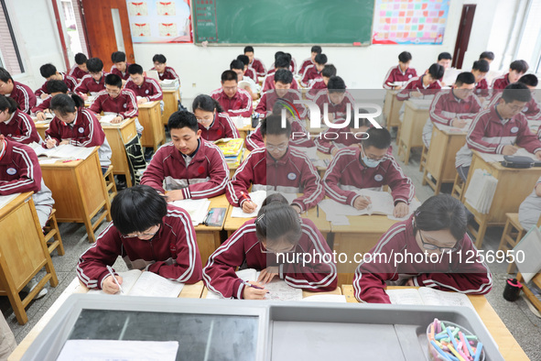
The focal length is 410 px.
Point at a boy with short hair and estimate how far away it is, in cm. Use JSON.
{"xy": [143, 242], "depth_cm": 168.3}
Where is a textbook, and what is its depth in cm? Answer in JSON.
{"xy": [146, 285], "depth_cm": 151.2}
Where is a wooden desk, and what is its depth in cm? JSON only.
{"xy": [79, 191], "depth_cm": 265.0}
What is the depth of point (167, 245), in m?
1.703
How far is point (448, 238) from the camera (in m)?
1.111
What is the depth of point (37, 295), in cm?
229.0
